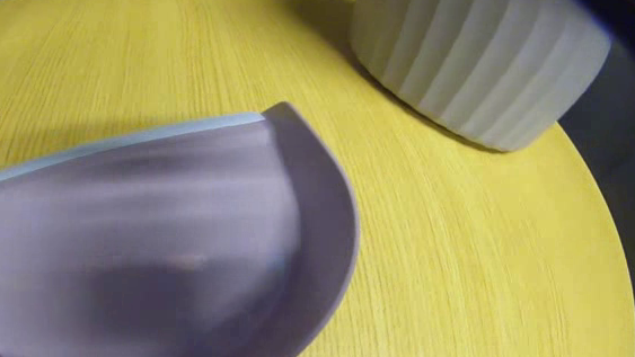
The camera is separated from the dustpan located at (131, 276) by 13.6 centimetres.
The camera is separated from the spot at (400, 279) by 17.6 centimetres.
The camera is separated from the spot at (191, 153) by 17.9 centimetres.
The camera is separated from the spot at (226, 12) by 31.7 centimetres.
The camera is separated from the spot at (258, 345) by 13.5 centimetres.
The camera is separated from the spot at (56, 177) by 15.1 centimetres.
